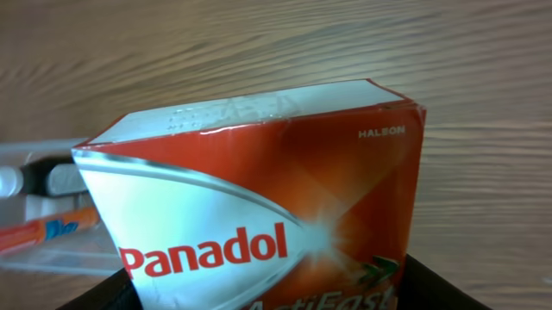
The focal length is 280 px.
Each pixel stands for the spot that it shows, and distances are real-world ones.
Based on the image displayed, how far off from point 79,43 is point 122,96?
0.346 ft

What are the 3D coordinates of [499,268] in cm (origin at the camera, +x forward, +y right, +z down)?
(28.3, 23.2, 11.7)

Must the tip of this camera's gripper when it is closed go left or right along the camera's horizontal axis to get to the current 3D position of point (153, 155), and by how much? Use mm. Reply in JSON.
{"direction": "left", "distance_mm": 25}

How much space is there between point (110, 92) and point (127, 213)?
0.386 meters

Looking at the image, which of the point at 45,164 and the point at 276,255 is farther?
the point at 45,164

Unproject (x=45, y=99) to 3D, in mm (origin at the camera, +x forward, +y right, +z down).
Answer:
(407, -335, -80)

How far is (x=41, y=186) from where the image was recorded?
32.2cm

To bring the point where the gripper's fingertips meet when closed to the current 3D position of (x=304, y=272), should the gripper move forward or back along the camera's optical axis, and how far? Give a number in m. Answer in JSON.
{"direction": "back", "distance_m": 0.026}

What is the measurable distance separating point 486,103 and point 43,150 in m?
0.573

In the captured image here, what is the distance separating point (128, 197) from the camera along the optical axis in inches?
2.39

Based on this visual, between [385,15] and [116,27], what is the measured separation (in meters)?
0.347

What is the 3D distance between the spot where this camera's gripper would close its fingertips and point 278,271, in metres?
0.027

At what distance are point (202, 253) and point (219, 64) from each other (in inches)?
12.45

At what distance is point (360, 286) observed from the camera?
7.2cm

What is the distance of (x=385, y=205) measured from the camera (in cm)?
6.6

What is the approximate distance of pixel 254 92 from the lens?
33.7cm

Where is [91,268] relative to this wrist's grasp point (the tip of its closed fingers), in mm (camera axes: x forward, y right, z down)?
(298, -257, 128)

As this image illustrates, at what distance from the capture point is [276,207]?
0.063 m

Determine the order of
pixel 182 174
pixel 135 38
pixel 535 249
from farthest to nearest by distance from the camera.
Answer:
1. pixel 135 38
2. pixel 535 249
3. pixel 182 174

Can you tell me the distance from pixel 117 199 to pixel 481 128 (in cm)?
33.7

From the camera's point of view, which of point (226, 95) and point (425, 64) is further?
point (226, 95)

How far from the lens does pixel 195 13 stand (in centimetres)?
35.3

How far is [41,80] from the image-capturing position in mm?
408

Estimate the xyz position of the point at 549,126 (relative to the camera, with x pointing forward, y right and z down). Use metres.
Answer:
(0.273, 0.272, -0.027)

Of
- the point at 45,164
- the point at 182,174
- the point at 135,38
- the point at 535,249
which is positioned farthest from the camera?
the point at 135,38

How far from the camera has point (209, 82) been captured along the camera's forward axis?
35.1cm
